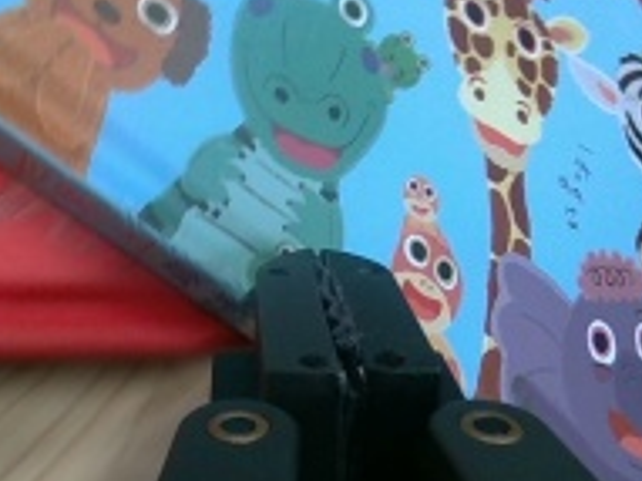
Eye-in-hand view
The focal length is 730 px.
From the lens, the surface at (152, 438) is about 11 centimeters away.
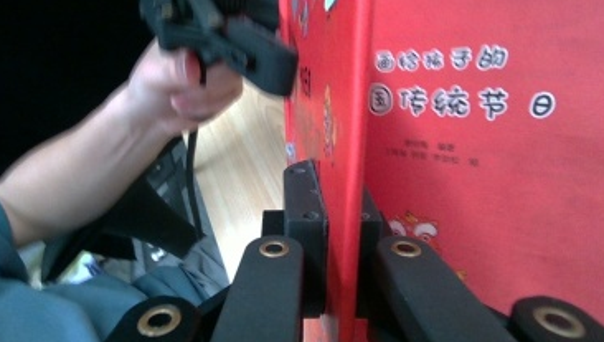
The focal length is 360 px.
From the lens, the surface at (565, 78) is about 17 centimeters away.
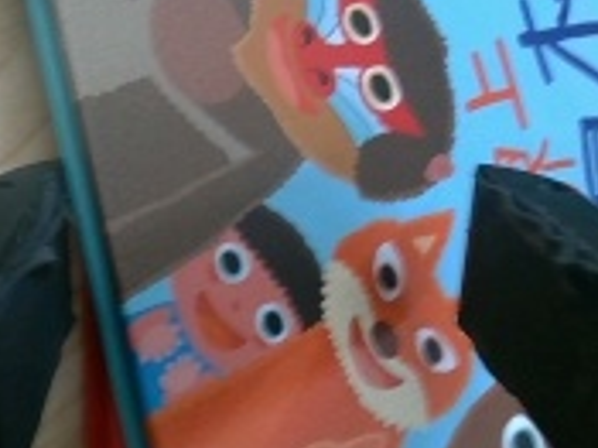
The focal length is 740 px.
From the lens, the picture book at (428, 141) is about 11 centimeters away.
